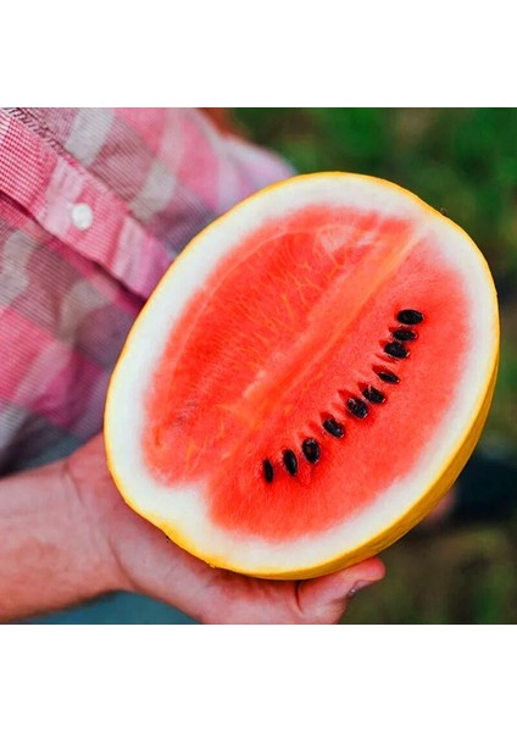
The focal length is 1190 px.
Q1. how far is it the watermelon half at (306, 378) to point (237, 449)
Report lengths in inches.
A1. Close to 1.9in.

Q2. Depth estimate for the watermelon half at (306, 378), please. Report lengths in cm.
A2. It's roughly 58.4cm from the lens.

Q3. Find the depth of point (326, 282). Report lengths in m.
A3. I'd estimate 0.594m.

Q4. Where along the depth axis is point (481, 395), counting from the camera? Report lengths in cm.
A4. 54.2cm or so.

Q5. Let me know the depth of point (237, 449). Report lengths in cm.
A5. Roughly 58.5cm from the viewpoint.

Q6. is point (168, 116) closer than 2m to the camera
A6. Yes.

